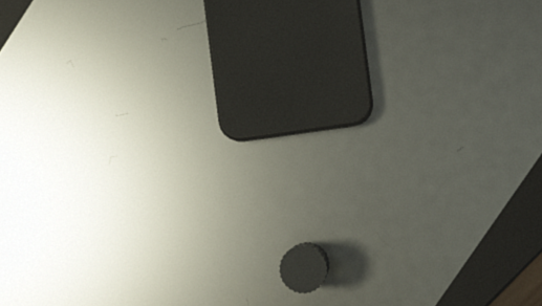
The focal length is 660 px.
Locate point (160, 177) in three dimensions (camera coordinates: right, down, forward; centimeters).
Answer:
(-5.7, 1.3, 34.3)

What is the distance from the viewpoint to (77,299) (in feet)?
1.135

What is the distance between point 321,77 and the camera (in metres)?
0.326

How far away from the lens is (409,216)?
0.324 meters

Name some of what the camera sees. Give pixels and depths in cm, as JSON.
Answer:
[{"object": "phone", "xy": [284, 33], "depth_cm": 33.0}, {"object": "cap", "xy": [304, 267], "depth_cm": 30.8}]

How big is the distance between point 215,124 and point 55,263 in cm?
11.2

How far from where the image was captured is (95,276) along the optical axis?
13.59 inches

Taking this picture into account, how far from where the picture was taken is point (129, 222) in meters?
0.344

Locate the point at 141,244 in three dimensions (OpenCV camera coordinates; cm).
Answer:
(-6.7, 4.7, 34.3)

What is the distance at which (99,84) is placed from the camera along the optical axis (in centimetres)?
35.1

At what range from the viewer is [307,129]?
0.326 m

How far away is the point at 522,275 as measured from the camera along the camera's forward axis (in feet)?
3.181
